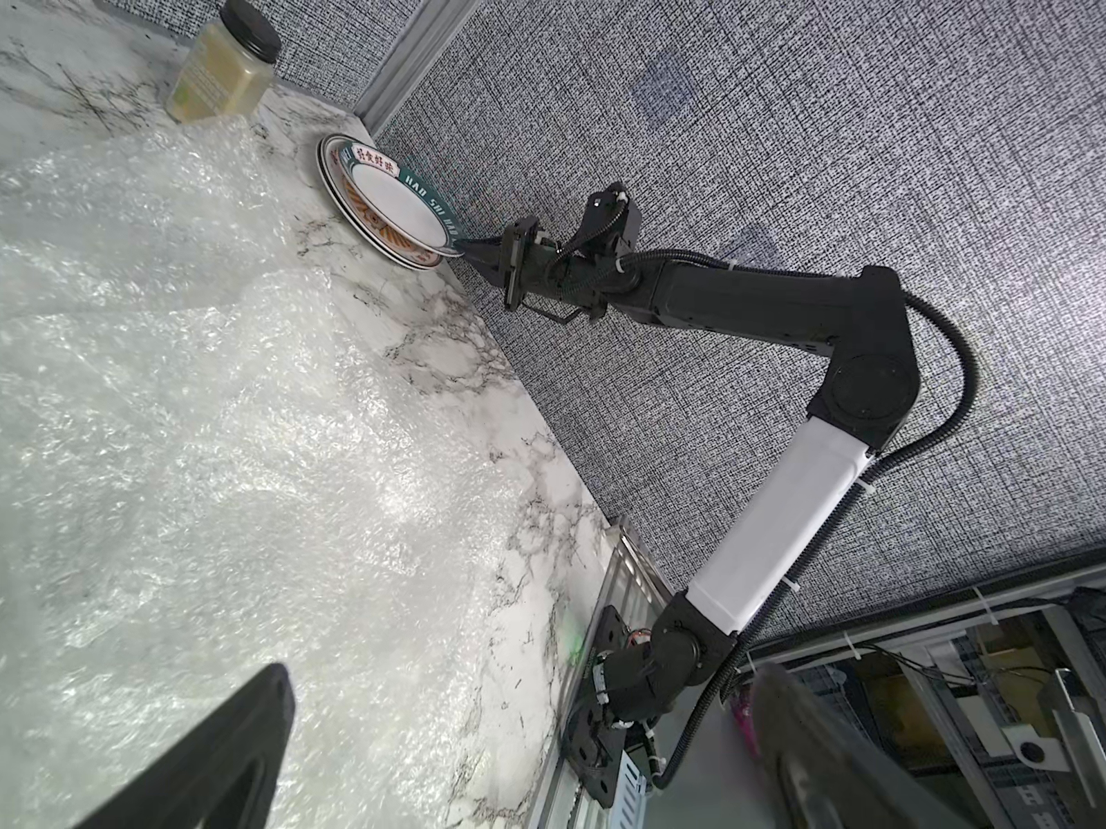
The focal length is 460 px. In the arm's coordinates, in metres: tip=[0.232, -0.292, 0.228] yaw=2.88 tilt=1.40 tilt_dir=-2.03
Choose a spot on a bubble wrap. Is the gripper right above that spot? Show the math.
Bubble wrap: at (155, 493)
Where the gripper would land: (117, 823)
Offset right in the picture ≈ -0.054 m, after correcting for the viewing angle (in raw pixels, the point is right of the landing spot)
Offset up in the picture ≈ 0.126 m
Picture right, in the arm's axes = (cos(yaw), sin(yaw)) = (cos(2.88), sin(2.88)) = (-0.966, 0.259)
Picture up, in the arm's axes = (-sin(yaw), cos(yaw)) = (-0.259, -0.966)
Move = offset right × picture right + offset up × picture up = -0.054 × (-0.966, 0.259) + 0.126 × (-0.259, -0.966) = (0.020, -0.136) m
Goal = tip + move = (0.232, -0.292) + (0.020, -0.136) = (0.252, -0.428) m
Distance to move = √(0.020² + (-0.136)²) = 0.137 m
Lined up (within 0.02 m)? 0.137 ≥ 0.02, so no
